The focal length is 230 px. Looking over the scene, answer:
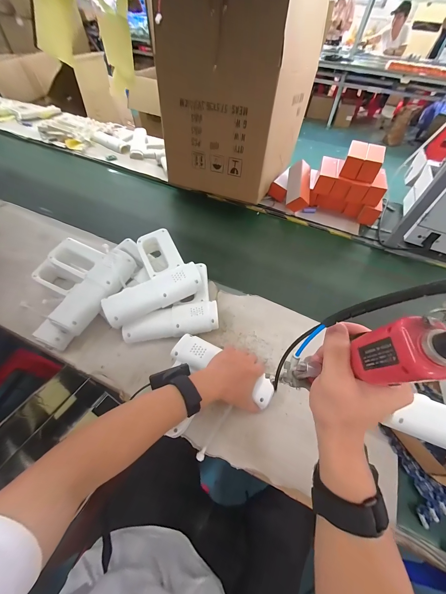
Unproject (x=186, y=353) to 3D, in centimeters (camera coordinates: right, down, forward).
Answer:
(-7.2, 11.2, 44.9)

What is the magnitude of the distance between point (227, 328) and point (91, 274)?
328mm

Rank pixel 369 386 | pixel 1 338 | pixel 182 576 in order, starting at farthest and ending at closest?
1. pixel 1 338
2. pixel 182 576
3. pixel 369 386

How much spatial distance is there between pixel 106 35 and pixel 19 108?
198.3 centimetres

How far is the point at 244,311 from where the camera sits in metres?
0.58

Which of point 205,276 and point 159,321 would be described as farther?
point 205,276

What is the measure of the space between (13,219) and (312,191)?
3.501ft

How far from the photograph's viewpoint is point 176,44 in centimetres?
59.6

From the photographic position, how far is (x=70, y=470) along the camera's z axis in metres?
0.26

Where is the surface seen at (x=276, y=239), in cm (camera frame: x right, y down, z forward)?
(20.7, -22.3, 88.1)

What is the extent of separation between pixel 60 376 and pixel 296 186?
1.06 metres

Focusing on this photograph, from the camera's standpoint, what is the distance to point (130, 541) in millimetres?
438

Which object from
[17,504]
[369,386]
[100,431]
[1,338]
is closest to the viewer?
[369,386]

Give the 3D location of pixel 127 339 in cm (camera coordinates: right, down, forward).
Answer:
(-20.5, 9.2, 48.8)

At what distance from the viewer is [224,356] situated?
436 mm

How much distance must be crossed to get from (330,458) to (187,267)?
41.6cm

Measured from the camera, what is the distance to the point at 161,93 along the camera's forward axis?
2.291ft

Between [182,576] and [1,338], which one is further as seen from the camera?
[1,338]

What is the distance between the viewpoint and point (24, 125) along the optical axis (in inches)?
57.35

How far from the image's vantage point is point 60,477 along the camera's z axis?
0.25 meters

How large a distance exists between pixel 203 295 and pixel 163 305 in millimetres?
99

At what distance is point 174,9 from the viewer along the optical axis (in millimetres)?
545
